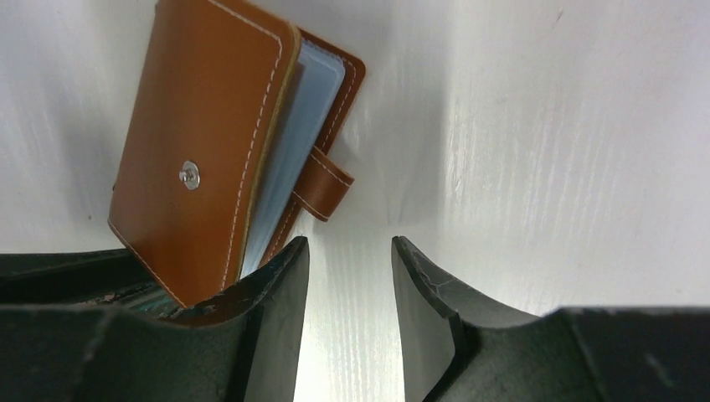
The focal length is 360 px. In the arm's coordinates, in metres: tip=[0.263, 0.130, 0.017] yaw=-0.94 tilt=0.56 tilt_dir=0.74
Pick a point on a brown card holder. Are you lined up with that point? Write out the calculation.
Brown card holder: pixel (220, 67)
Where the gripper would land: (351, 232)
Error right in the image ≈ -0.034 m
Error up in the image ≈ 0.067 m
Image right, in the arm's axes = (cos(yaw), sin(yaw)) = (cos(-0.94), sin(-0.94)) = (0.590, -0.808)
Image up, in the arm's axes = (-sin(yaw), cos(yaw)) = (0.808, 0.590)
Move = error right × image right + error up × image up = -0.034 × (0.590, -0.808) + 0.067 × (0.808, 0.590) = (0.034, 0.067) m
New position = tip + move = (0.263, 0.130) + (0.034, 0.067) = (0.297, 0.197) m
Length of the move = √(0.034² + 0.067²) = 0.075 m
Lined up (within 0.02 m)? 0.075 ≥ 0.02, so no
